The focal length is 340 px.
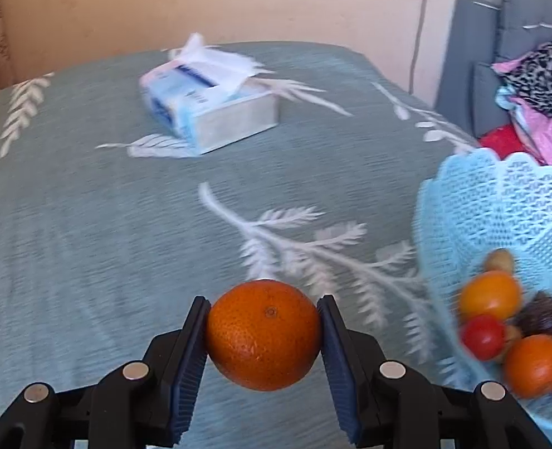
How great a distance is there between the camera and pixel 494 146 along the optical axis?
1.183 m

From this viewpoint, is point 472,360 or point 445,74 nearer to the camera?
point 472,360

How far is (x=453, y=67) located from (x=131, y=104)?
1.435 metres

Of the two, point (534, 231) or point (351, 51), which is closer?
point (534, 231)

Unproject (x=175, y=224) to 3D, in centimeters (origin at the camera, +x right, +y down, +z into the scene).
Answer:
(-7.2, 0.0, 24.0)

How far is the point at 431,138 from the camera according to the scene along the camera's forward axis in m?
0.344

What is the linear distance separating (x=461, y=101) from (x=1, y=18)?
69.11 inches

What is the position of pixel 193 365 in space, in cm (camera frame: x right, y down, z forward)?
(-2.3, 4.1, 9.1)

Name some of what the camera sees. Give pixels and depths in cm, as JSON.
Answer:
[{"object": "teal leaf-patterned tablecloth", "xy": [45, 240], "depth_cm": 21.7}, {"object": "light-blue lattice fruit basket", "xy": [518, 207], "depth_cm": 23.6}, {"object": "tissue box", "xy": [209, 112], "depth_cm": 27.7}]

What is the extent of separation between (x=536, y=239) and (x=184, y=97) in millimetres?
334

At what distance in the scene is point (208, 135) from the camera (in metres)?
0.290

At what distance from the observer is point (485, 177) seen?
235 mm

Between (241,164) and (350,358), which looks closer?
(350,358)

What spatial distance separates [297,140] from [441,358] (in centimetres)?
22.9

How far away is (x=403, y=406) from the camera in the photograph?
65mm

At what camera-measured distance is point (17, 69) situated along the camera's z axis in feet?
2.502

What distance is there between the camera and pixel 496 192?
23.8 centimetres

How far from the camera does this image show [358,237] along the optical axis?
9.60 inches
